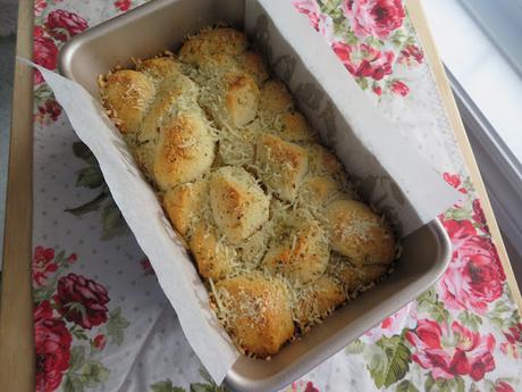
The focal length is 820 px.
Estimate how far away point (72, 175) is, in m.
0.579
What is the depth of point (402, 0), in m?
0.686
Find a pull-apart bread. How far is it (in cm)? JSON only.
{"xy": [247, 189], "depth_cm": 54.2}
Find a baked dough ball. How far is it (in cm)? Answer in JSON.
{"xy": [257, 313], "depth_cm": 50.9}
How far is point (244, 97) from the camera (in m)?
0.570
